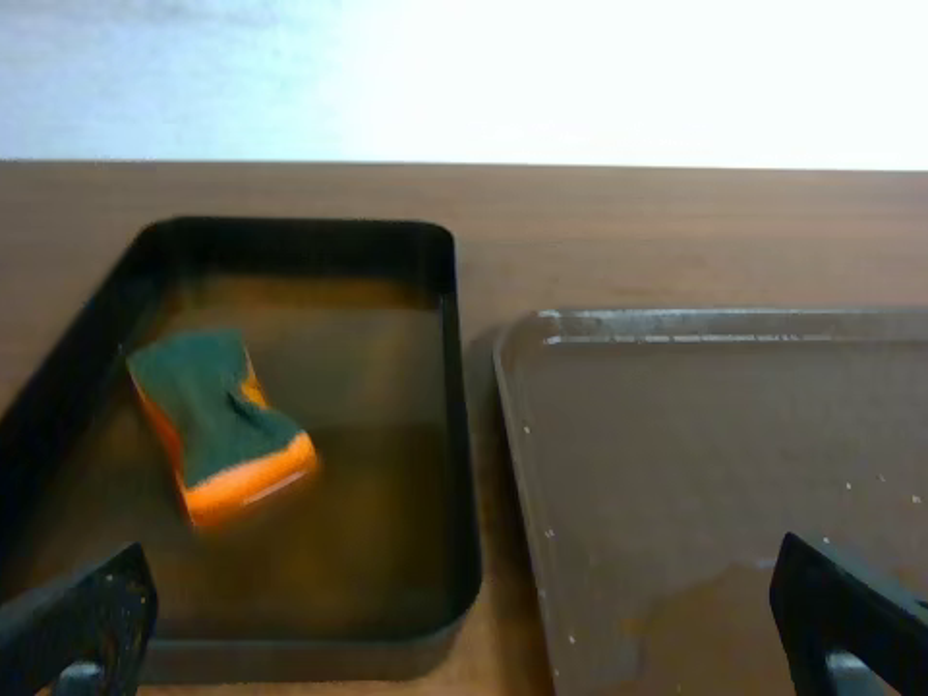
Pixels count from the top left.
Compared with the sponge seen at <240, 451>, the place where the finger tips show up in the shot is lower.
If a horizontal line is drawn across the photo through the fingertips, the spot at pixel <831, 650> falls below it.
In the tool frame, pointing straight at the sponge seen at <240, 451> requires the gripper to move down.
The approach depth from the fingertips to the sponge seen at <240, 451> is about 6 inches.
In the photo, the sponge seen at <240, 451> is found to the left of the gripper.
